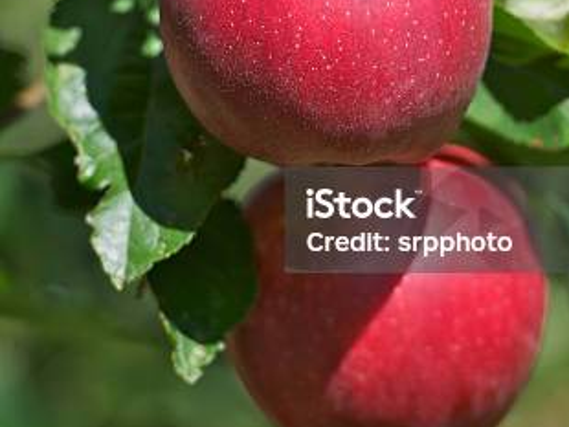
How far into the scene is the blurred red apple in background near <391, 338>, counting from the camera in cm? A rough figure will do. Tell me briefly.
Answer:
Somewhere near 68 centimeters.
